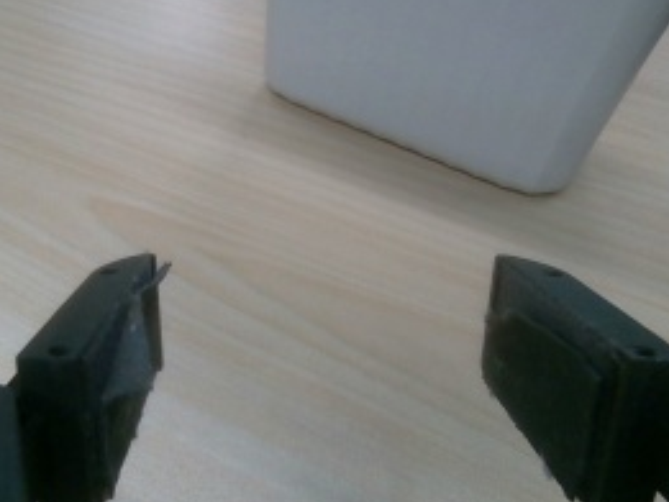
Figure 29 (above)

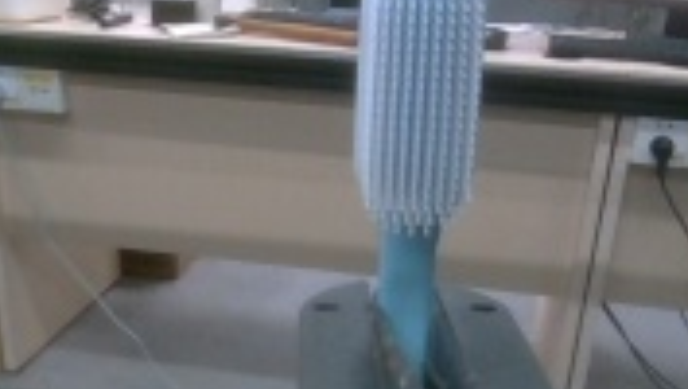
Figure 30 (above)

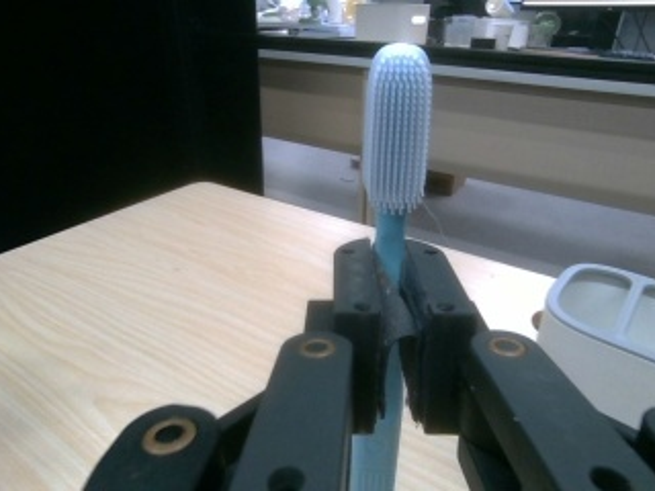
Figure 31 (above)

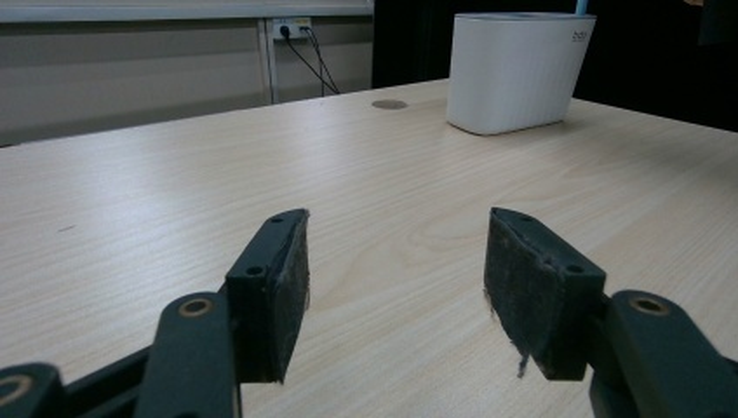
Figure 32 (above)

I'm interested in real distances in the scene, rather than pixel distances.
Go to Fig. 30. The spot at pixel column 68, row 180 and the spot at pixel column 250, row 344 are 61.4 centimetres apart.
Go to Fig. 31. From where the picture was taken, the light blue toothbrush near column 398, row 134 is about 8.5 centimetres away.
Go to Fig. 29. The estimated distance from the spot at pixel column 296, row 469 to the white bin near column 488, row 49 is 15.4 centimetres.
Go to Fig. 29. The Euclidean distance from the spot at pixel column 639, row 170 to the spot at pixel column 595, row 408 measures 22.0 centimetres.
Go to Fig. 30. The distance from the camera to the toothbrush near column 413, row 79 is 8.9 centimetres.
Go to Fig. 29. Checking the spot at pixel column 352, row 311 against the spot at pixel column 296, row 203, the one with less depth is the spot at pixel column 352, row 311.
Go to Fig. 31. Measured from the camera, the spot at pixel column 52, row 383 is 33.4 centimetres away.
